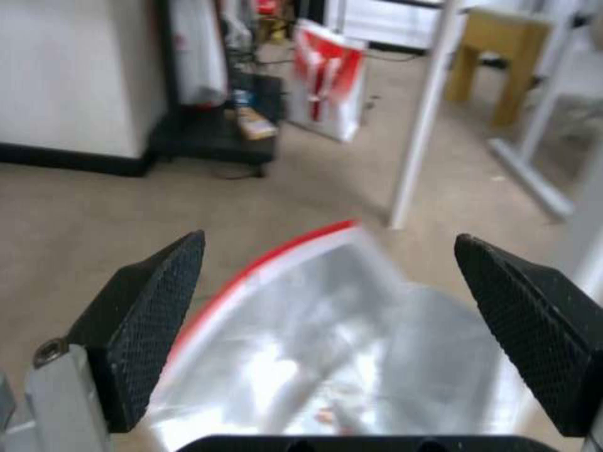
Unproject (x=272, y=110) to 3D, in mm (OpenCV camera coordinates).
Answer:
(-114, -340, 1186)

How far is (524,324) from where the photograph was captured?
0.280 ft

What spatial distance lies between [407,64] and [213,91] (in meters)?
1.93

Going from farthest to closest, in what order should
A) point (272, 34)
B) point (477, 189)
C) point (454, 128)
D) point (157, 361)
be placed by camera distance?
point (272, 34), point (454, 128), point (477, 189), point (157, 361)

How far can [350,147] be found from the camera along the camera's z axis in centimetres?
124.7

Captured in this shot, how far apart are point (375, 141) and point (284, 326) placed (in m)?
1.08

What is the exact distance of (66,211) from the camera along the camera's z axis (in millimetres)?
783

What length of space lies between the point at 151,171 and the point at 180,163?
0.09 metres

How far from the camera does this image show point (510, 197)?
1.13 m

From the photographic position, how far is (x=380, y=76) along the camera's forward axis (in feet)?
6.86

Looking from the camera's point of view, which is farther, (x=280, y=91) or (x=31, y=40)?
(x=280, y=91)

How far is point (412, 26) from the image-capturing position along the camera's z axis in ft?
8.70

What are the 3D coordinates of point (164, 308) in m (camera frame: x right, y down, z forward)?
(-0.040, 0.018, 0.087)

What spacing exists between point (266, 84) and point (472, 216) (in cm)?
93.2

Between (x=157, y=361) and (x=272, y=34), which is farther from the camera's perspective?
(x=272, y=34)

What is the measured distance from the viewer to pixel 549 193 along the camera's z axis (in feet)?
3.61

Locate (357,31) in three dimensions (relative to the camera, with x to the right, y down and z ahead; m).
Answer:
(0.489, -1.296, 2.666)

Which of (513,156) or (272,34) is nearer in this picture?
(513,156)

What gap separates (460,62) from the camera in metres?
1.81

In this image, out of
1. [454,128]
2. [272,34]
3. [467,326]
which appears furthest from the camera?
[272,34]

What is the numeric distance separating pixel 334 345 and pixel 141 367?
0.40m

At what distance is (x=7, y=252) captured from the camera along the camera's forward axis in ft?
2.21

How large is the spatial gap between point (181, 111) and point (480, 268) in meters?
1.03
